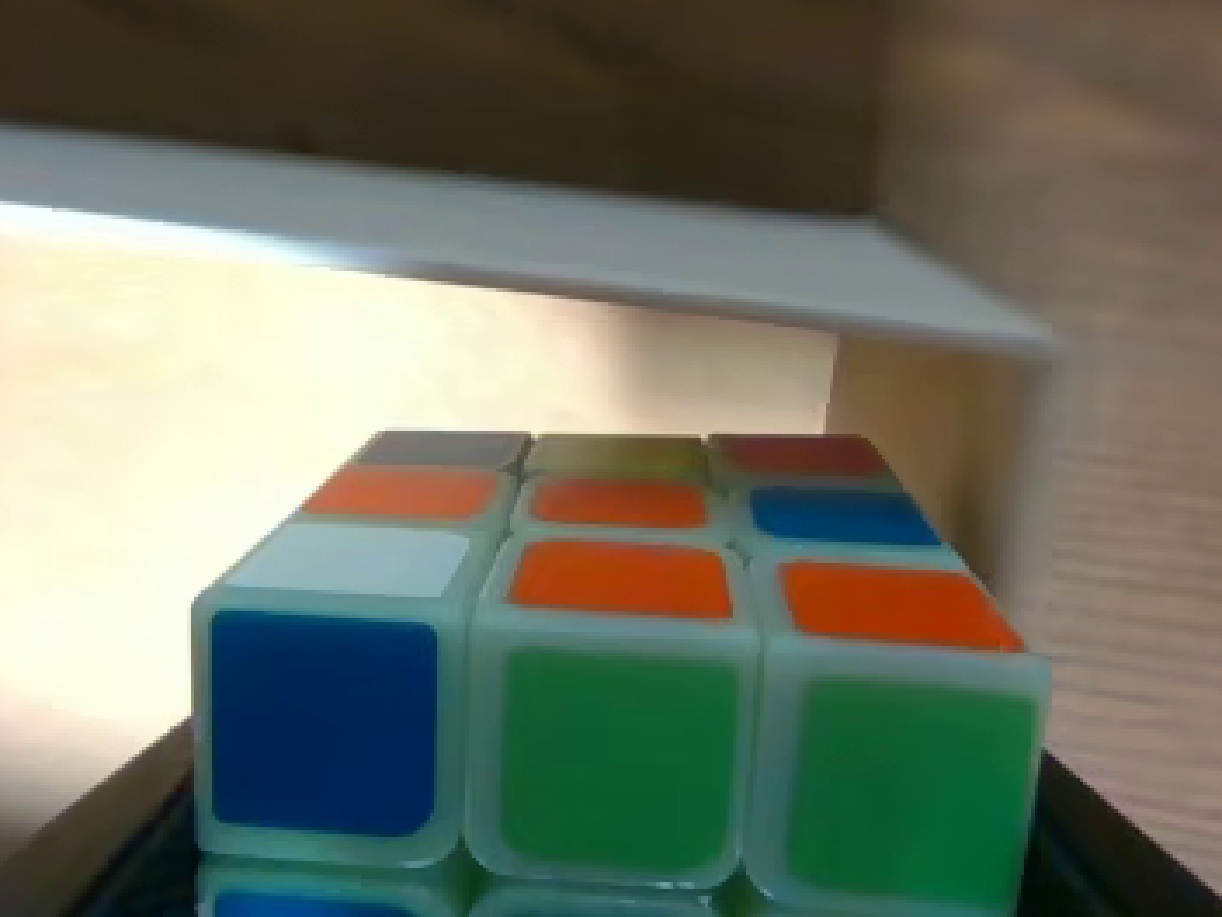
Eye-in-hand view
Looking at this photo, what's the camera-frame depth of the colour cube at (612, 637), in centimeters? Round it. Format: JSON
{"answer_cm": 7}

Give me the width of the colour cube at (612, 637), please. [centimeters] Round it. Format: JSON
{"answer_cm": 2}

